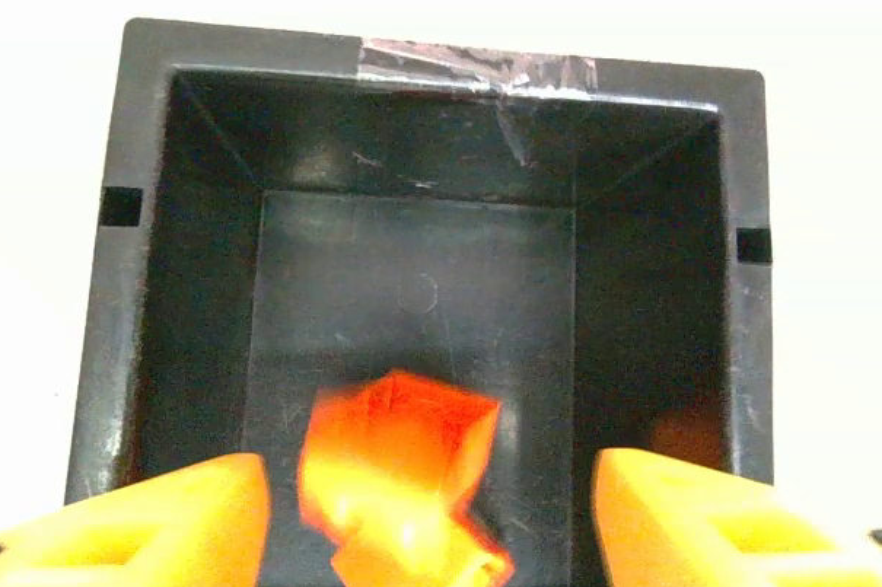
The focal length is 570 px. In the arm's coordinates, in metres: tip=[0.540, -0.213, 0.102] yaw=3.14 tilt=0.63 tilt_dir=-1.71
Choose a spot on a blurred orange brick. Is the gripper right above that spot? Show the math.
Blurred orange brick: at (401, 458)
Where the gripper would land: (414, 445)
Offset right in the image: about -0.003 m
Offset up in the image: about -0.003 m
Image right, in the arm's axes = (cos(yaw), sin(yaw)) = (cos(3.14), sin(3.14)) = (-1.000, 0.002)
Image up, in the arm's axes = (-sin(yaw), cos(yaw)) = (-0.002, -1.000)
Move = offset right * image right + offset up * image up = -0.003 * (-1.000, 0.002) + (-0.003) * (-0.002, -1.000) = (0.003, 0.003) m
New position = tip + move = (0.540, -0.213) + (0.003, 0.003) = (0.543, -0.210) m
Distance to move = sqrt(0.003^2 + 0.003^2) = 0.004 m
Lined up (within 0.02 m)? 0.004 < 0.02, so yes
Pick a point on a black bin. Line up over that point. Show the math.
Black bin: at (416, 137)
Where the gripper would land: (414, 445)
Offset right in the image: about 0.000 m
Offset up in the image: about 0.067 m
Image right, in the arm's axes = (cos(yaw), sin(yaw)) = (cos(3.14), sin(3.14)) = (-1.000, 0.002)
Image up, in the arm's axes = (-sin(yaw), cos(yaw)) = (-0.002, -1.000)
Move = offset right * image right + offset up * image up = 0.000 * (-1.000, 0.002) + 0.067 * (-0.002, -1.000) = (0.000, -0.067) m
New position = tip + move = (0.540, -0.213) + (0.000, -0.067) = (0.540, -0.280) m
Distance to move = sqrt(0.000^2 + (-0.067)^2) = 0.067 m
Lined up before the move (within 0.02 m)? 0.067 >= 0.02, so no
